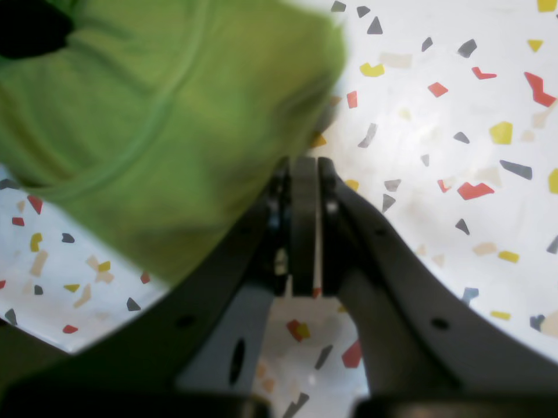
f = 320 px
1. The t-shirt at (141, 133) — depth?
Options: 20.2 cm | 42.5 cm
20.2 cm
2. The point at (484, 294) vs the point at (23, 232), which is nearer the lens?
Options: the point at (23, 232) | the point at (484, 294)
the point at (484, 294)
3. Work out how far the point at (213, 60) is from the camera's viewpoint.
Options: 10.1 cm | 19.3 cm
19.3 cm
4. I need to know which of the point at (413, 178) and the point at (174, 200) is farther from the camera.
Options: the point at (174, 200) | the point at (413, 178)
the point at (174, 200)
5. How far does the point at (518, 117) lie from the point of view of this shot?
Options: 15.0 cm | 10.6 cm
15.0 cm
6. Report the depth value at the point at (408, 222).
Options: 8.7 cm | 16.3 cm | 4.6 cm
16.3 cm
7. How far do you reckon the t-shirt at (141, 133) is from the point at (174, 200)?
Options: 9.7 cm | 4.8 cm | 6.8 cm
4.8 cm
